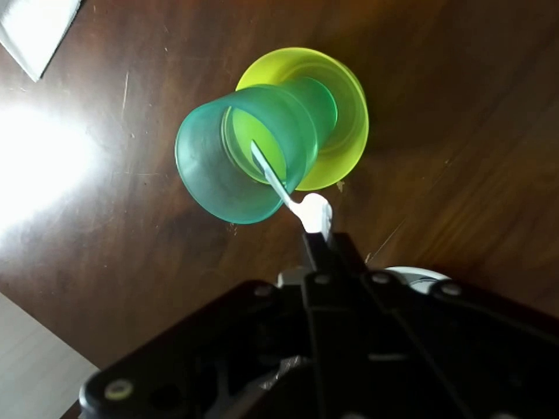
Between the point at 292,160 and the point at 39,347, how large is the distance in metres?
1.561

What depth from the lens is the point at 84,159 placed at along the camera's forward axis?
0.556 metres

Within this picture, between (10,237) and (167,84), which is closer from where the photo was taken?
(167,84)

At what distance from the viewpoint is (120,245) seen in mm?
612

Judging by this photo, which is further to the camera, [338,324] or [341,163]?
[341,163]

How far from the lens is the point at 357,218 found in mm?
438

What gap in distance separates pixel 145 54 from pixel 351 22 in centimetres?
22.0

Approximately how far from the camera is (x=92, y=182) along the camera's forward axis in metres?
0.572

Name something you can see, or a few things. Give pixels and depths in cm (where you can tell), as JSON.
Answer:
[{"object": "fork", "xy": [315, 213]}, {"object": "teal translucent cup", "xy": [208, 169], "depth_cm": 33.6}]

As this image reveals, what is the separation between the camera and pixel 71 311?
759 mm

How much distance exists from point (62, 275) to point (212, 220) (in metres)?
0.367

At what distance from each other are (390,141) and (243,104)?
0.160 metres

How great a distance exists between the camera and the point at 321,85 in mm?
364

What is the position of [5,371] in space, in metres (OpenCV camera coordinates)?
(-0.921, 0.546, 1.375)

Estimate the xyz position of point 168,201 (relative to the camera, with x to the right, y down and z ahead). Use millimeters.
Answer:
(-140, -10, 532)

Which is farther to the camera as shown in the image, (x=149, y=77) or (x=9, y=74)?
(x=9, y=74)

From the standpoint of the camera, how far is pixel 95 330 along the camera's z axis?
2.477 feet

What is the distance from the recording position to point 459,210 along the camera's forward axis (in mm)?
394
